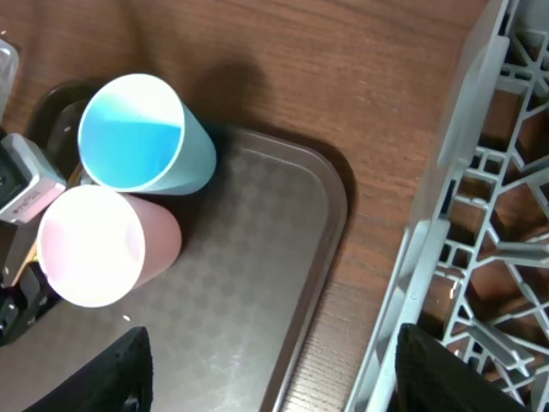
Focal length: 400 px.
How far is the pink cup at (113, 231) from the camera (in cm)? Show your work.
Physical size ~ 8.5 cm
Endpoints: (46, 275), (156, 204)
Apparent size = sqrt((156 - 46)**2 + (275 - 204)**2) = 131 px
Distance from the camera = focal length * physical size / apparent size = 400 * 8.5 / 131 = 26.0 cm
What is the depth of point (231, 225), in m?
0.321
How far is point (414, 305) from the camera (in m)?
0.193
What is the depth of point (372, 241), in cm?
29.7
